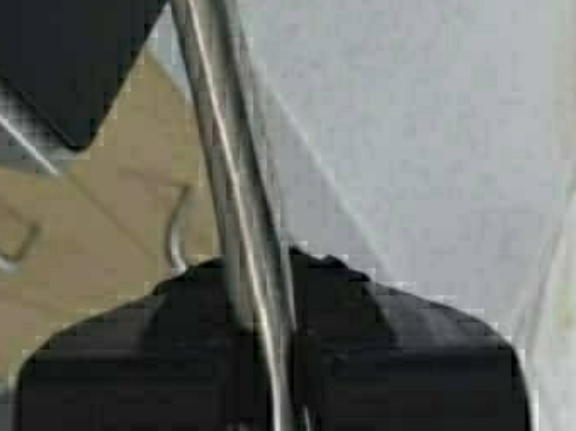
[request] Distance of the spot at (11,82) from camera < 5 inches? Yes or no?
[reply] no
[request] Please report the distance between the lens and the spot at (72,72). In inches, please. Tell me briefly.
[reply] Depth: 9.8 inches.
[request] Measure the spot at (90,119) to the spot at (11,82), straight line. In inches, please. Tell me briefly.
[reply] Just about 1.0 inches.
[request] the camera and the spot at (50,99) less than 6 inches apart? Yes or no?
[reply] no
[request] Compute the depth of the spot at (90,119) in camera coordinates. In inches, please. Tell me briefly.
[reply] The camera is 10.1 inches from the spot at (90,119).
